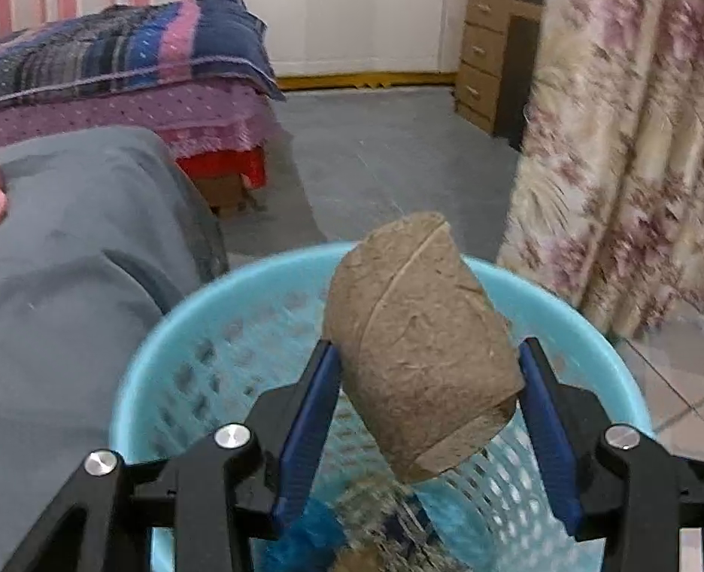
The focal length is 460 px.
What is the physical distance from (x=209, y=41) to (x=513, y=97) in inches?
51.85

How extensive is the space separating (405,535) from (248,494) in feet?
0.98

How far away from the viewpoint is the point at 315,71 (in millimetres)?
2360

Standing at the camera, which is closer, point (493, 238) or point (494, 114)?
point (493, 238)

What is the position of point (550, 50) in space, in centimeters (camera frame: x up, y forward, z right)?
(31.9, 52.8, 26.5)

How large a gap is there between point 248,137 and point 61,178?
2.396ft

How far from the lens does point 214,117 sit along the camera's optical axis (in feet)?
3.46

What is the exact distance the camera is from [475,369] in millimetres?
104

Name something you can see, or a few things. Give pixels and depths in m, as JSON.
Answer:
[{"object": "open basket", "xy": [182, 336], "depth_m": 0.240}, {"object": "brown cardboard roll", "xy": [420, 343], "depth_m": 0.108}, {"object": "floral curtain", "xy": [687, 154], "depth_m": 0.577}, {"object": "printed packet", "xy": [415, 547], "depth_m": 0.311}, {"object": "blue crumpled scrap", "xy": [302, 542], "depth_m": 0.309}]

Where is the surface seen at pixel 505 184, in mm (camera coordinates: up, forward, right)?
(346, 1507, 525)

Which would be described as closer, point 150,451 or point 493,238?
point 150,451

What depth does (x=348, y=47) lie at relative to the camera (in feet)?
7.62

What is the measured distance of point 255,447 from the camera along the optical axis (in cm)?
8.1

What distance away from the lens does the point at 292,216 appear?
4.349 ft

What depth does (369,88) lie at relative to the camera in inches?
96.36

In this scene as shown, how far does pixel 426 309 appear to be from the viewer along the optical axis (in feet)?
0.36

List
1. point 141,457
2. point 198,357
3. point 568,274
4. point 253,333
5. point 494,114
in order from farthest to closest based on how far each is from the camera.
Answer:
1. point 494,114
2. point 568,274
3. point 253,333
4. point 198,357
5. point 141,457

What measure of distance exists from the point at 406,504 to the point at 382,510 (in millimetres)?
22
